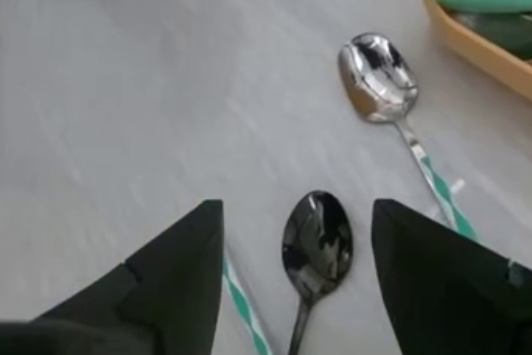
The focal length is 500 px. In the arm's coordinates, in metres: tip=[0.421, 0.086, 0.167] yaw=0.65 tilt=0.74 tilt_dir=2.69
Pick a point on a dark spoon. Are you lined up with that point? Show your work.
Dark spoon: at (311, 245)
Going straight down, the gripper lands at: (395, 253)
Offset right in the picture ≈ -0.041 m
Offset up in the picture ≈ 0.004 m
Picture right, in the arm's axes = (cos(yaw), sin(yaw)) = (cos(0.65), sin(0.65)) = (0.796, 0.605)
Picture up, in the arm's axes = (-sin(yaw), cos(yaw)) = (-0.605, 0.796)
Move = offset right · picture right + offset up · picture up = -0.041 · (0.796, 0.605) + 0.004 · (-0.605, 0.796) = (-0.035, -0.022) m
New position = tip + move = (0.421, 0.086) + (-0.035, -0.022) = (0.386, 0.064) m
Length of the move = √((-0.035)² + (-0.022)²) = 0.041 m
Lined up (within 0.02 m)? 0.041 ≥ 0.02, so no
